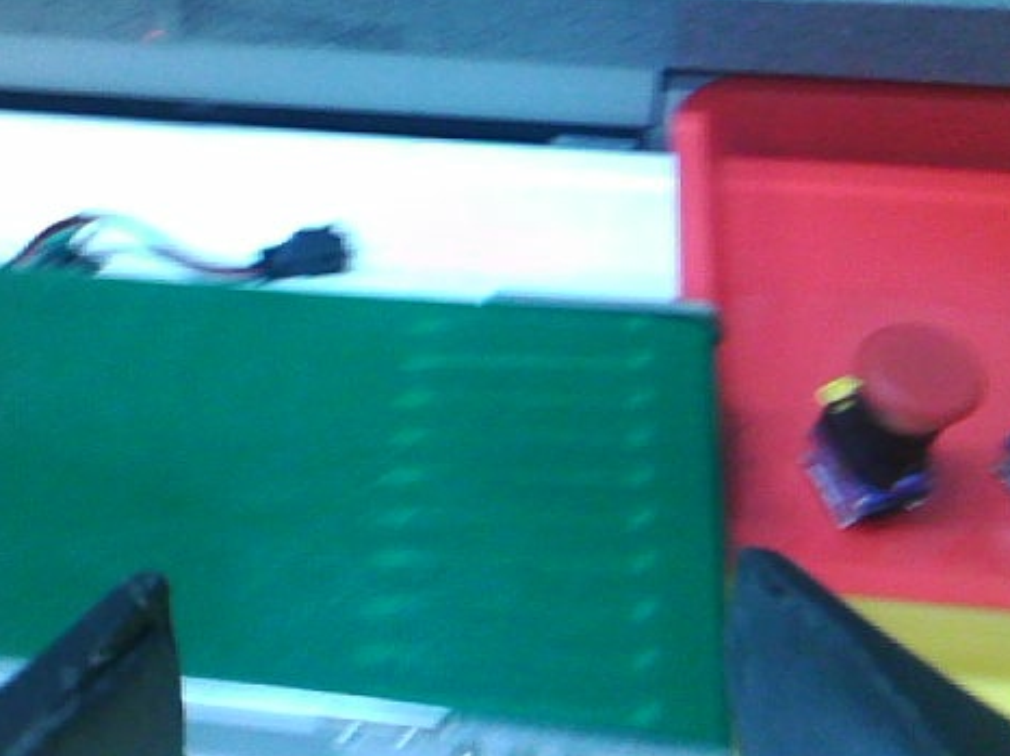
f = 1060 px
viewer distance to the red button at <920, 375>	13 in
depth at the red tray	19 in
